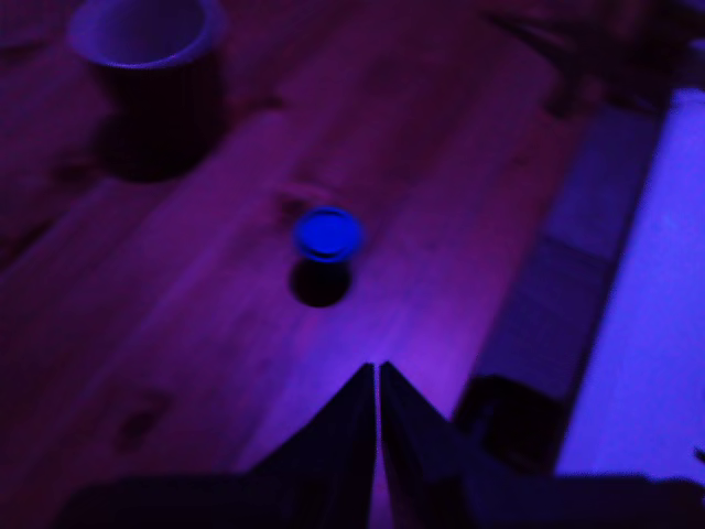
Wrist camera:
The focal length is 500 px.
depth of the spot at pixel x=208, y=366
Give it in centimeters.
27.7 cm

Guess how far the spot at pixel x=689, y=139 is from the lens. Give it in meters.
0.369 m

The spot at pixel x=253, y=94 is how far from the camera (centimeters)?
38.7 cm

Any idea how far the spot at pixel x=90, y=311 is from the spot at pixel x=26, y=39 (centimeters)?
27.0 cm

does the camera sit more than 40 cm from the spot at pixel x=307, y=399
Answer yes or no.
No

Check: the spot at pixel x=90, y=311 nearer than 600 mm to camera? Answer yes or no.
Yes

